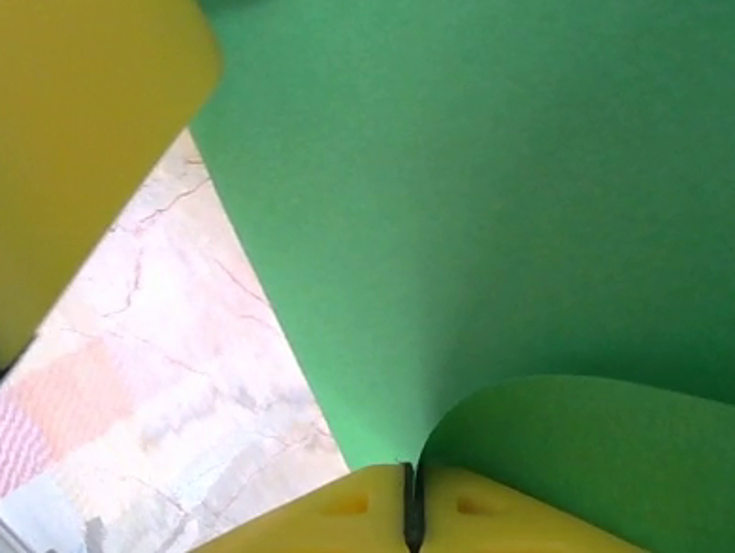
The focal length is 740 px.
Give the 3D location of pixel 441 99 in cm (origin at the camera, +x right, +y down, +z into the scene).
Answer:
(0.7, -1.7, 7.1)

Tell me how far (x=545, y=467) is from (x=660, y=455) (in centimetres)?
1.5

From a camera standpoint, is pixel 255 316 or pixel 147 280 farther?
pixel 147 280

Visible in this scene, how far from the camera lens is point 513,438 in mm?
82

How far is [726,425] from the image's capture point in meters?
0.062

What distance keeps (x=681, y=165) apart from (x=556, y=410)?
30mm

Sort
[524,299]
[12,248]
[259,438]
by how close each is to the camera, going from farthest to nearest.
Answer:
[259,438]
[524,299]
[12,248]

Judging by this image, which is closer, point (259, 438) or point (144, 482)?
point (259, 438)

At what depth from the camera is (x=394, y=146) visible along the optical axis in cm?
7.8

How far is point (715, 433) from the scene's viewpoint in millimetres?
63

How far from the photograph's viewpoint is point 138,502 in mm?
229

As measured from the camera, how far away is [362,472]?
0.292ft

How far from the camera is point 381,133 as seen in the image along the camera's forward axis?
7.9 centimetres

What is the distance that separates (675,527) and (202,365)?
9.6 centimetres

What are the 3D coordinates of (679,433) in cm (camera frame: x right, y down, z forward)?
(2.8, 1.4, 6.5)

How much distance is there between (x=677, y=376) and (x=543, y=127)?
2.6cm

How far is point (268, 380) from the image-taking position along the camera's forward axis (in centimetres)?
12.8

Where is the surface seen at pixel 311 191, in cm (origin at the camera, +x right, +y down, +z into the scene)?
(-0.7, -1.1, 9.2)

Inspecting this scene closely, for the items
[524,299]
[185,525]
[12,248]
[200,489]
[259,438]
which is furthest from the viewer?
[185,525]

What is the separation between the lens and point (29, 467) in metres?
0.334

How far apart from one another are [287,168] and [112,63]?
32 millimetres
